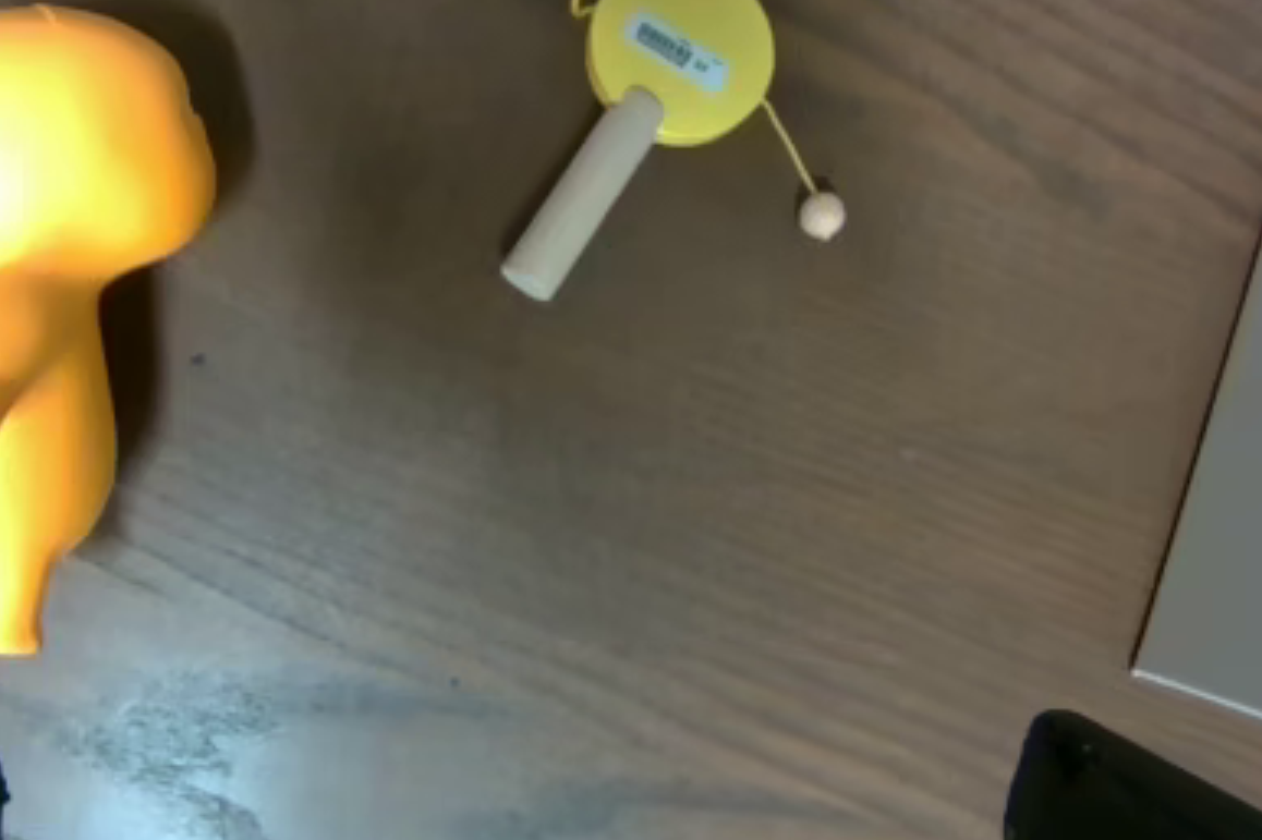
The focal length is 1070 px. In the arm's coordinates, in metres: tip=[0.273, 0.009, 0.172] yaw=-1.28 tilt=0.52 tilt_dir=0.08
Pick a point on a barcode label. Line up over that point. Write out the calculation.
Barcode label: pixel (652, 34)
Going straight down, the gripper lands at: (400, 556)
Gap right in the picture ≈ 0.063 m
Gap up in the picture ≈ 0.137 m
Picture right, in the arm's axes = (cos(yaw), sin(yaw)) = (cos(-1.28), sin(-1.28)) = (0.287, -0.958)
Picture up, in the arm's axes = (-sin(yaw), cos(yaw)) = (0.958, 0.287)
Move = gap right * picture right + gap up * picture up = 0.063 * (0.287, -0.958) + 0.137 * (0.958, 0.287) = (0.149, -0.021) m
New position = tip + move = (0.273, 0.009) + (0.149, -0.021) = (0.422, -0.012) m
Length of the move = sqrt(0.149^2 + (-0.021)^2) = 0.150 m
Lined up before moving (within 0.02 m)? 0.150 >= 0.02, so no
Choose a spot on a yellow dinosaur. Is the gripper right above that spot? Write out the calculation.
Yellow dinosaur: pixel (40, 178)
Going straight down, the gripper lands at: (400, 556)
Gap right in the picture ≈ -0.076 m
Gap up in the picture ≈ 0.082 m
Picture right, in the arm's axes = (cos(yaw), sin(yaw)) = (cos(-1.28), sin(-1.28)) = (0.287, -0.958)
Picture up, in the arm's axes = (-sin(yaw), cos(yaw)) = (0.958, 0.287)
Move = gap right * picture right + gap up * picture up = -0.076 * (0.287, -0.958) + 0.082 * (0.958, 0.287) = (0.057, 0.096) m
New position = tip + move = (0.273, 0.009) + (0.057, 0.096) = (0.330, 0.105) m
Length of the move = sqrt(0.057^2 + 0.096^2) = 0.112 m
Lined up (within 0.02 m)? 0.112 >= 0.02, so no
